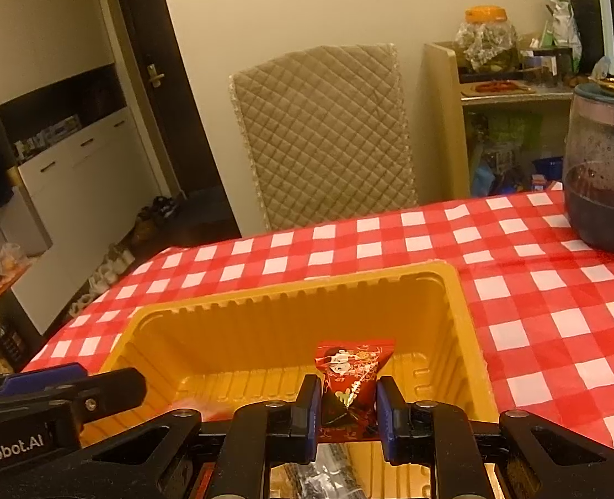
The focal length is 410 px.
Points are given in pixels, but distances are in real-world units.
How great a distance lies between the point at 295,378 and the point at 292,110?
0.846 metres

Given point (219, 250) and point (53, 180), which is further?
point (53, 180)

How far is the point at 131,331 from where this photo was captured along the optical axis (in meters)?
0.329

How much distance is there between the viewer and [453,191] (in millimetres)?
1067

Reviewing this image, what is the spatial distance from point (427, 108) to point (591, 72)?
0.511 meters

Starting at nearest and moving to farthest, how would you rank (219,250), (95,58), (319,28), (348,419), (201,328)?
(348,419), (201,328), (219,250), (319,28), (95,58)

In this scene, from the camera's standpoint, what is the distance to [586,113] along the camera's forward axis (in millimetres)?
308

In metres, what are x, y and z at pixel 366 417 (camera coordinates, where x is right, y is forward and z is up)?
(0.019, 0.128, -0.056)

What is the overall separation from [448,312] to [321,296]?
0.319ft

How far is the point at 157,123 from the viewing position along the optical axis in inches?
118.87

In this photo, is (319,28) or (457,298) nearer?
(457,298)

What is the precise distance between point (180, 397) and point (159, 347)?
0.048 metres

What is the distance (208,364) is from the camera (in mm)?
349

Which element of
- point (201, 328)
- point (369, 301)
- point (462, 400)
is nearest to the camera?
point (462, 400)

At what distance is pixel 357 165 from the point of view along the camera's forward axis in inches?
42.10

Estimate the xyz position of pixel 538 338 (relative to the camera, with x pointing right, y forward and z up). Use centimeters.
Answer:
(18.0, 28.1, -6.7)

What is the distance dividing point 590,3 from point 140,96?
2.937 m

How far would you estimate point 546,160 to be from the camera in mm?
1064

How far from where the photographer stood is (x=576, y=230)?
1.211ft

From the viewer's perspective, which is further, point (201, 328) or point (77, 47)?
point (77, 47)

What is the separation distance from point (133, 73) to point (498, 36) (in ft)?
8.938

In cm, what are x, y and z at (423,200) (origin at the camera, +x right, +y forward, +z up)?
(37.2, 128.4, 16.2)

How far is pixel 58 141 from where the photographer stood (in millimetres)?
2128
